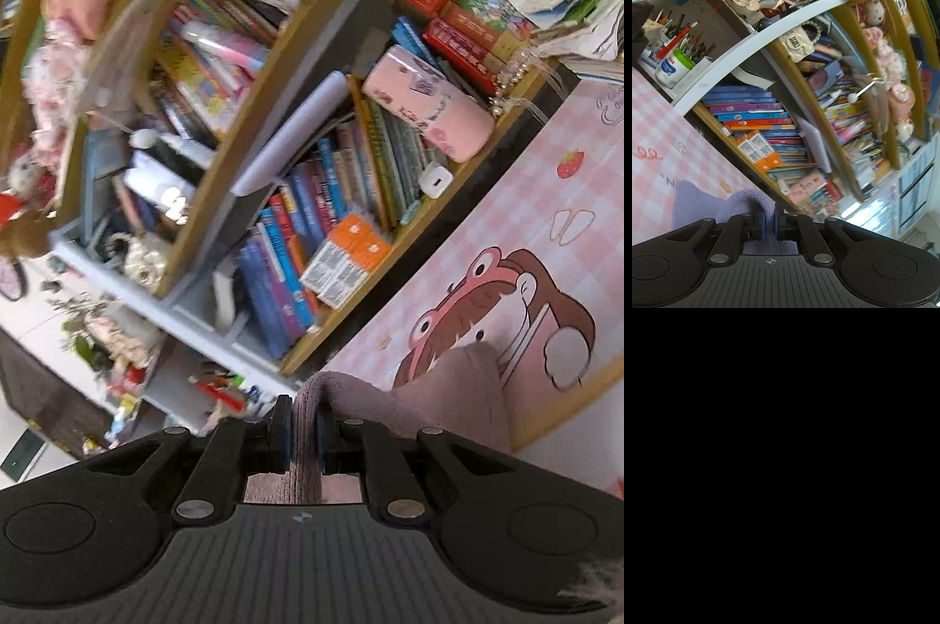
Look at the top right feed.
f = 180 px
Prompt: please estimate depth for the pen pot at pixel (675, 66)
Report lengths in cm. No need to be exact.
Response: about 38 centimetres

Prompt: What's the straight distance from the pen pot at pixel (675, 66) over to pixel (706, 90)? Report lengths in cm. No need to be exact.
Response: about 14 centimetres

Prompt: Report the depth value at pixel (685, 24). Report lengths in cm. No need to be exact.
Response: about 44 centimetres

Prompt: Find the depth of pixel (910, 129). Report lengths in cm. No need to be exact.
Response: about 74 centimetres

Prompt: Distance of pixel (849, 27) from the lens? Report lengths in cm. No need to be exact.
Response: about 47 centimetres

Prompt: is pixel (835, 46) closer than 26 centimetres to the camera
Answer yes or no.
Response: no

